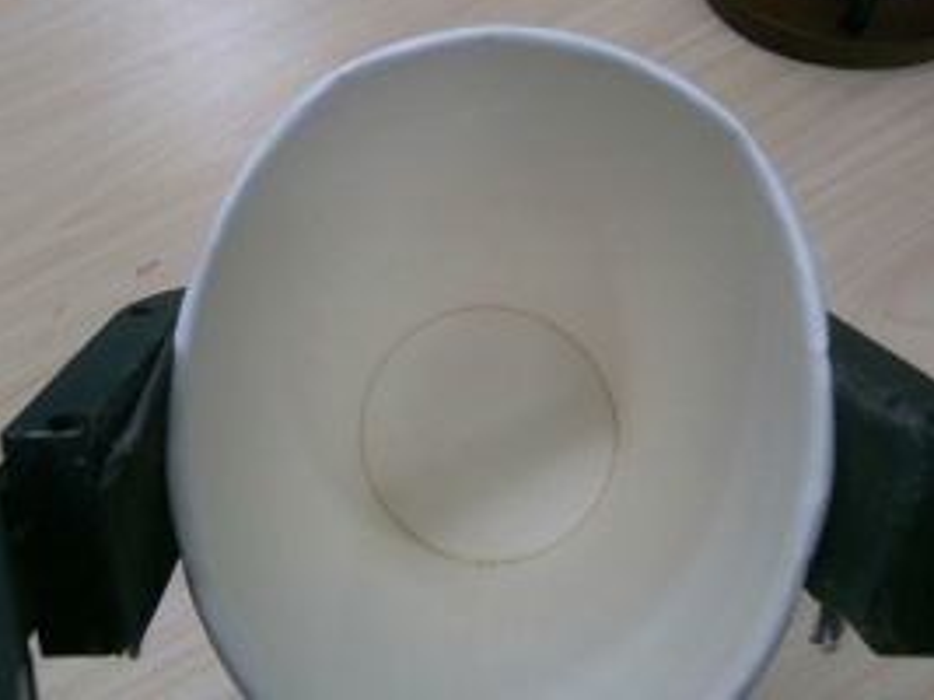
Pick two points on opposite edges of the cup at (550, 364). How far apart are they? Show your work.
Physical span ≈ 6.5 cm
Endpoints: (176, 364), (823, 364)
Apparent span = 823 − 176 = 647 px
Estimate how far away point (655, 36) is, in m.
0.263
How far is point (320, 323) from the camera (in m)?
0.100
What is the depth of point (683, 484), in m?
0.090
